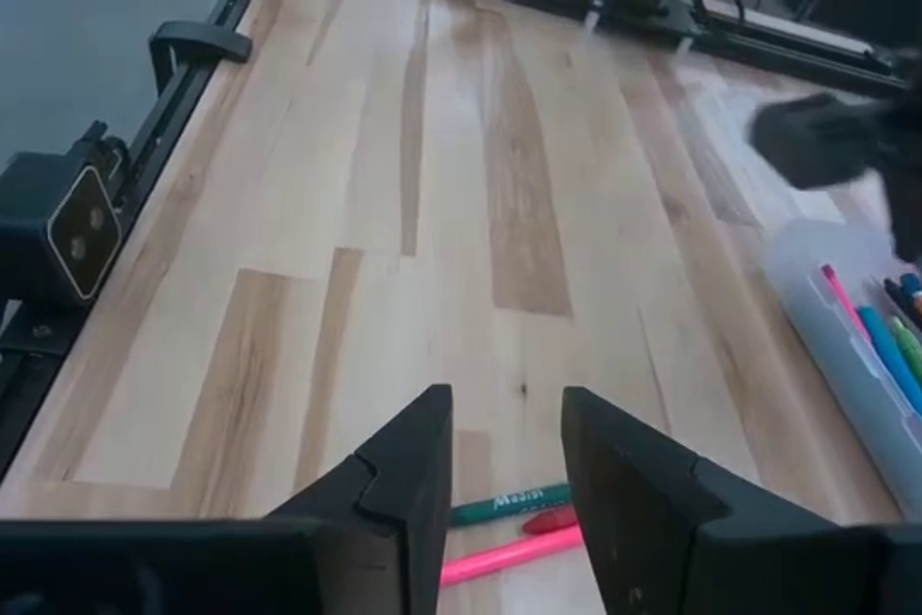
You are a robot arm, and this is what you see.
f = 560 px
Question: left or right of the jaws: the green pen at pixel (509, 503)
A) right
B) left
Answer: A)

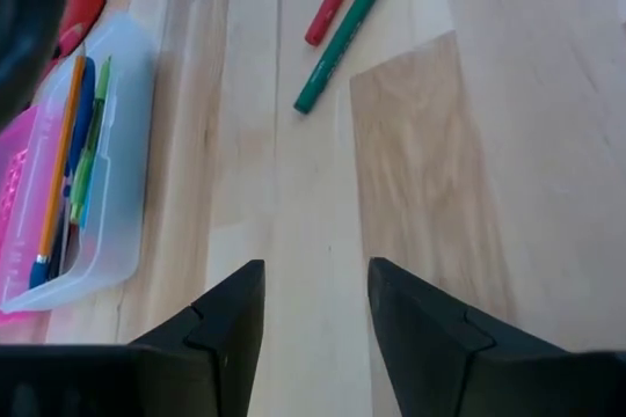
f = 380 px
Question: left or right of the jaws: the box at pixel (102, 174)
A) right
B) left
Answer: B)

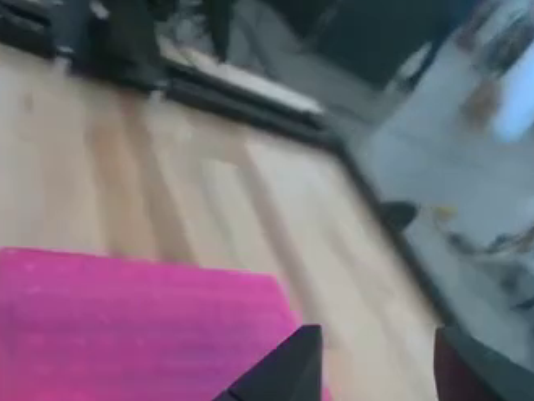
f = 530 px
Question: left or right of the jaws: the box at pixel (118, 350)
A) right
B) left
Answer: B)

